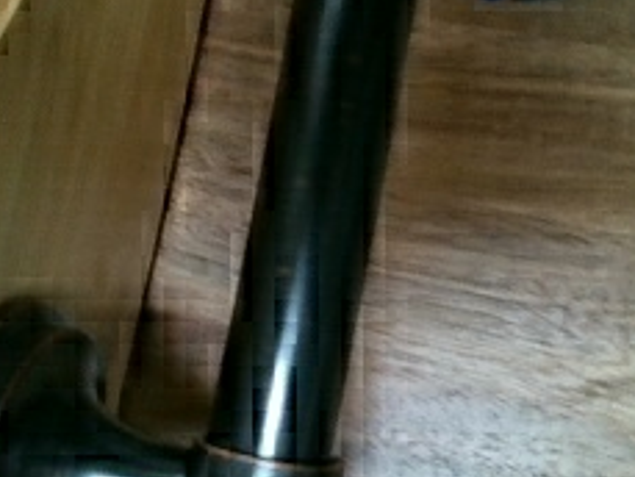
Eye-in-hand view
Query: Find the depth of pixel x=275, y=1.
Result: 221 mm
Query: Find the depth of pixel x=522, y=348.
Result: 201 mm
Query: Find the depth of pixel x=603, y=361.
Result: 197 mm
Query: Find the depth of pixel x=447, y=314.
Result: 204 mm
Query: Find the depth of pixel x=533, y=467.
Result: 197 mm
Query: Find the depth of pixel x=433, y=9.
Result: 213 mm
